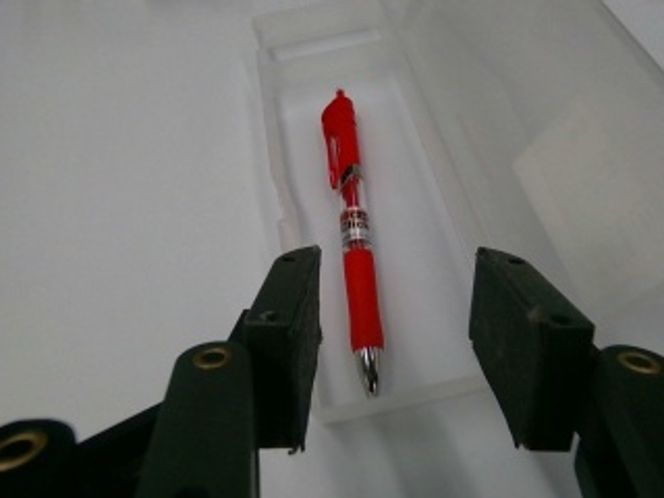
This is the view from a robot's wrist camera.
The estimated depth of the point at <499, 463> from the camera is 5.4 inches.
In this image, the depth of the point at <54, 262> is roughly 7.9 inches.
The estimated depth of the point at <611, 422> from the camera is 2.3 inches.
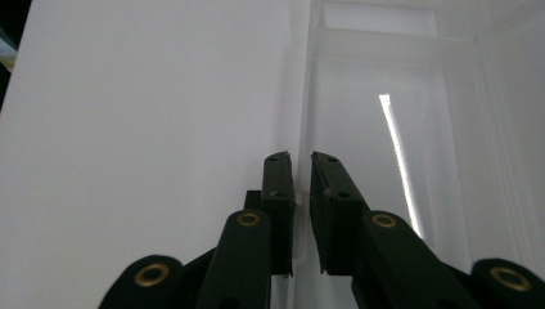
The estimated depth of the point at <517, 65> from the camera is 5.0 inches.
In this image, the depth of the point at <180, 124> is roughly 4.4 inches.
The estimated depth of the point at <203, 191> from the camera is 4.0 inches.
